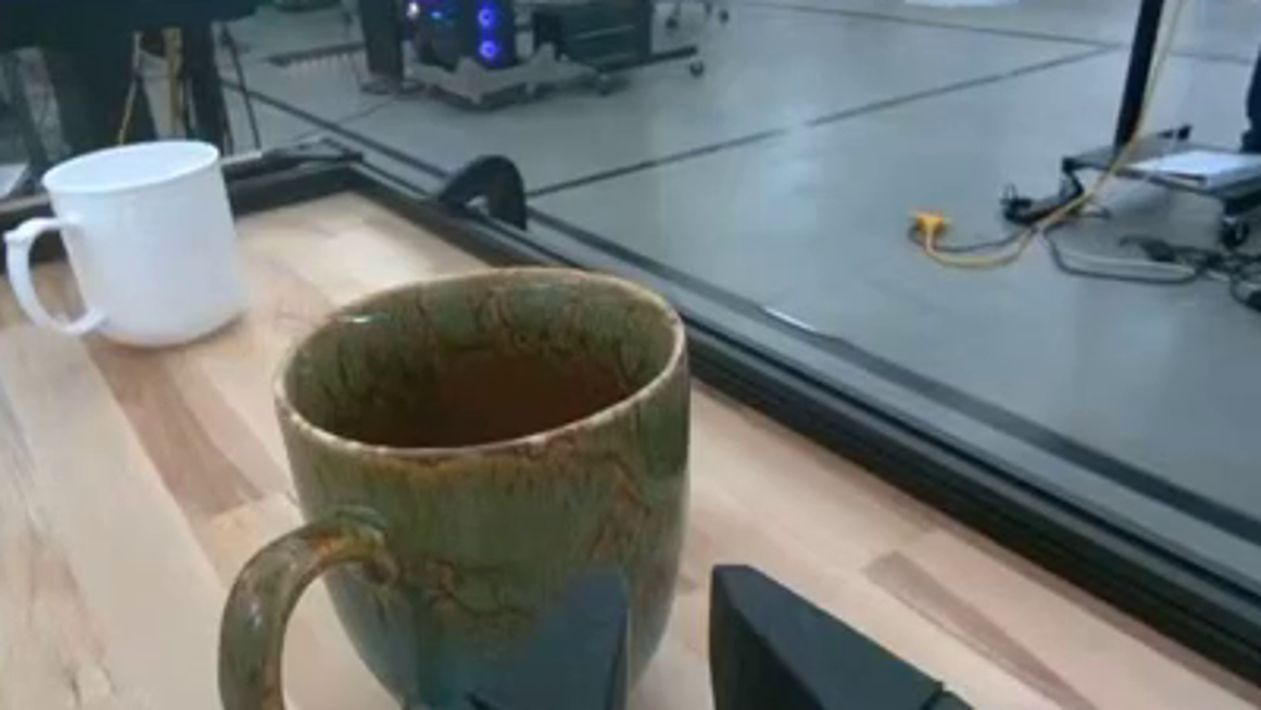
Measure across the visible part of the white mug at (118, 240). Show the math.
Real span ≈ 11.0 cm
Edges: (104, 149), (135, 342)
Span in pixels = √((135 − 104)² + (342 − 149)²) = 195 px
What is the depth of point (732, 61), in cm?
540.5
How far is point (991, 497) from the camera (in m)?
0.360
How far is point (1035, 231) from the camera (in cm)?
315.8
